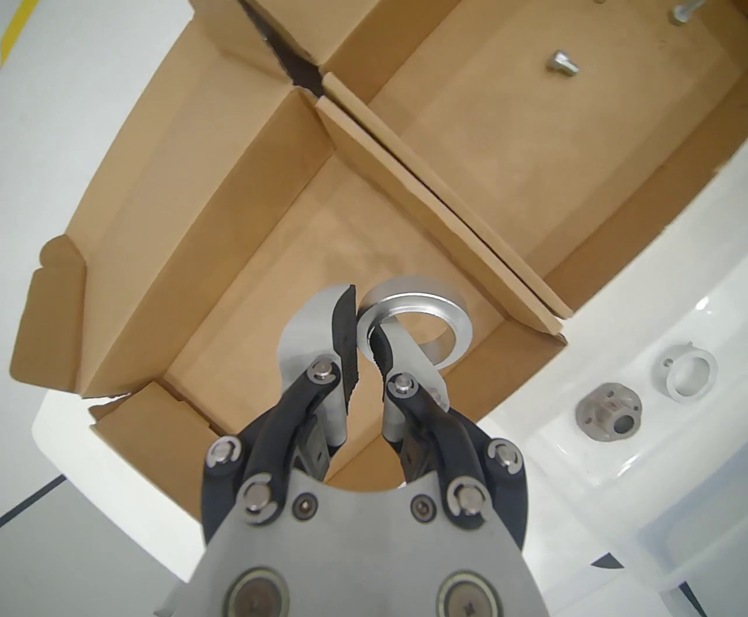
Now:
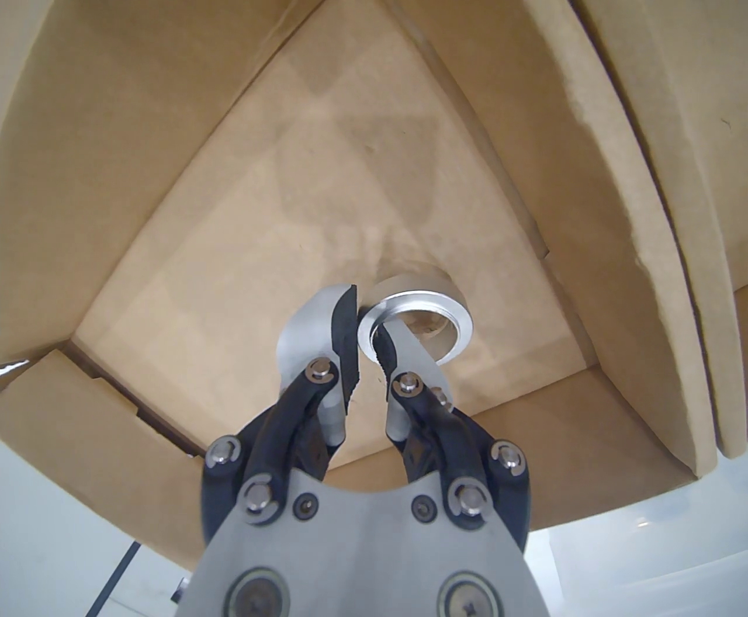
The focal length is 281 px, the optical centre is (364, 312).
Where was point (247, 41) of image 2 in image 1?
[291, 187]
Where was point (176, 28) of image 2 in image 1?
[265, 186]
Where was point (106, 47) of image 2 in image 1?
[239, 195]
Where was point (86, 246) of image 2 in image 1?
[199, 295]
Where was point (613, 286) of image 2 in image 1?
[465, 252]
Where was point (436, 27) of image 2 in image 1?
[369, 172]
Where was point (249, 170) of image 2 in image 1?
[292, 244]
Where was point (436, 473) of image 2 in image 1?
on the gripper
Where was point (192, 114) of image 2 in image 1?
[265, 221]
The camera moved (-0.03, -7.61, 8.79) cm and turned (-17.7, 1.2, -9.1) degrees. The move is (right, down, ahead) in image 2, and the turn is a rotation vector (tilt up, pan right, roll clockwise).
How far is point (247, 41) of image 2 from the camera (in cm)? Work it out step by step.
Same point in image 1: (291, 187)
Lens distortion: too large to triangulate
Depth ≈ 9.1 cm
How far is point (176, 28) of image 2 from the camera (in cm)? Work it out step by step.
Same point in image 1: (265, 186)
Lens distortion: too large to triangulate
Depth ≈ 7.5 cm
